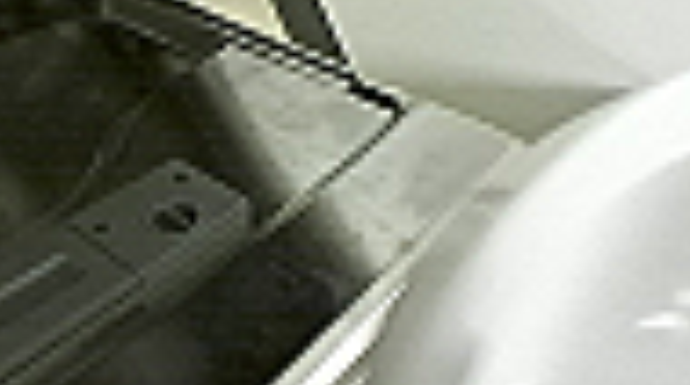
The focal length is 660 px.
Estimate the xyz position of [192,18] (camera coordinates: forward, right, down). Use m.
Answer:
(0.669, -0.159, -0.182)

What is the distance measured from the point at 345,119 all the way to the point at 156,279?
0.240 metres

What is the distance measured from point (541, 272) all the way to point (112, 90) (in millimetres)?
471

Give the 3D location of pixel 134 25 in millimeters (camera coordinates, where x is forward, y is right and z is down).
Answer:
(692, -228, -181)

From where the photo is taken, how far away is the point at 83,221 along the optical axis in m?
0.400

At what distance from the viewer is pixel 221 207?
427 mm

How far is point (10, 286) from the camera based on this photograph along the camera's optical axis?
356 mm

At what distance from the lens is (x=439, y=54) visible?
3.608 feet

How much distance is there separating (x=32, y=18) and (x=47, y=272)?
1.400 ft

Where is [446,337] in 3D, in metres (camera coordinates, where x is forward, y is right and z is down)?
(0.237, 0.035, 0.051)

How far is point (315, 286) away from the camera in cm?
38.4

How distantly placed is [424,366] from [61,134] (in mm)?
416

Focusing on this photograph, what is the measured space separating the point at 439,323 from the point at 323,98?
36.5 centimetres

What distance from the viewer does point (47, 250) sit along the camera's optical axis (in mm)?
378

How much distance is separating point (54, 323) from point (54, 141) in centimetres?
23.6

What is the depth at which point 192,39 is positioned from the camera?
2.160ft

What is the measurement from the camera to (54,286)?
1.182 feet

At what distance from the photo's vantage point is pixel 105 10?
71.0cm
